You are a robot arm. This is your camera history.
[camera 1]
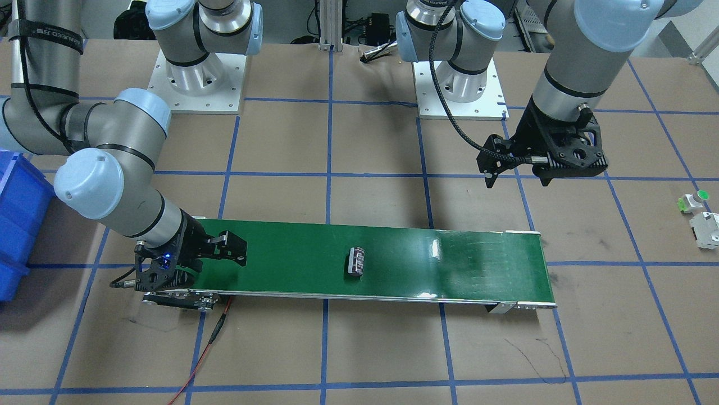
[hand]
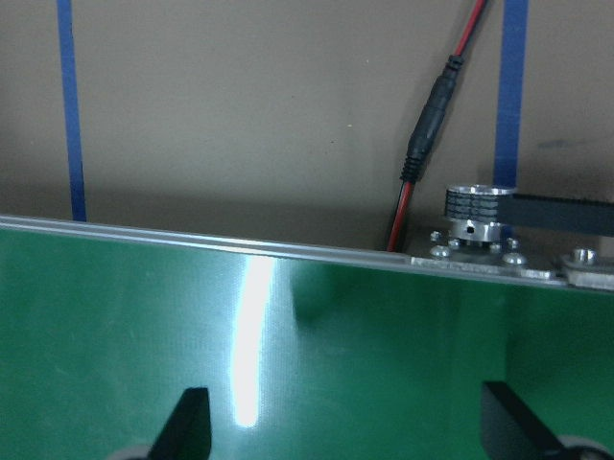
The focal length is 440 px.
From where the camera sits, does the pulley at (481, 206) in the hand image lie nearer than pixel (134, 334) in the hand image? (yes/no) yes
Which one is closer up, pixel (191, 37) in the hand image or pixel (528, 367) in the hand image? pixel (528, 367) in the hand image
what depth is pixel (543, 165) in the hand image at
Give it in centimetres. 20.1 centimetres
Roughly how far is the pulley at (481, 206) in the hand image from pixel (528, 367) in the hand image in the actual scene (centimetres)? 5.9 centimetres
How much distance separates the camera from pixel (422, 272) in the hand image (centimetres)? 15.5 centimetres
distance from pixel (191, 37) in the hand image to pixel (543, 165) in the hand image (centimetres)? 18.9 centimetres
